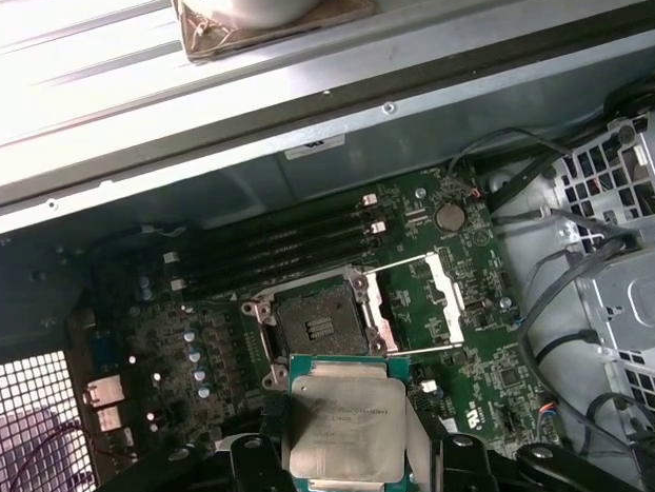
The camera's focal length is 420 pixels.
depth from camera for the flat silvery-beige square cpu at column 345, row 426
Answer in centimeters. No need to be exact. roughly 15 centimeters
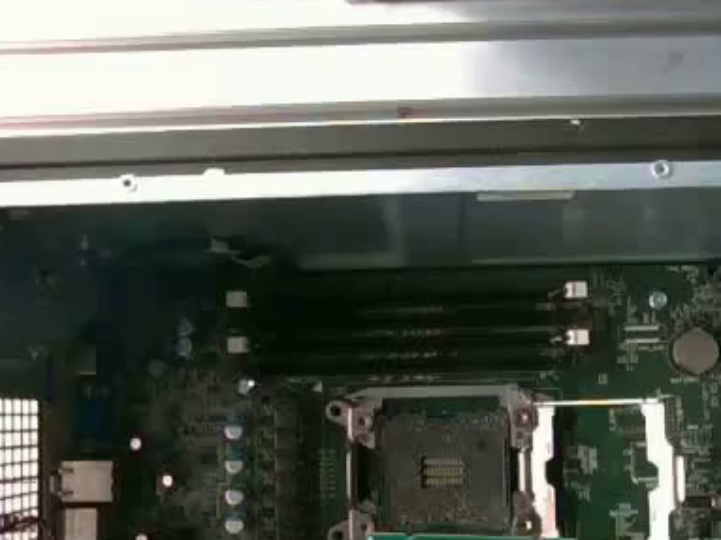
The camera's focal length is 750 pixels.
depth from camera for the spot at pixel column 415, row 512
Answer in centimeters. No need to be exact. roughly 32 centimeters
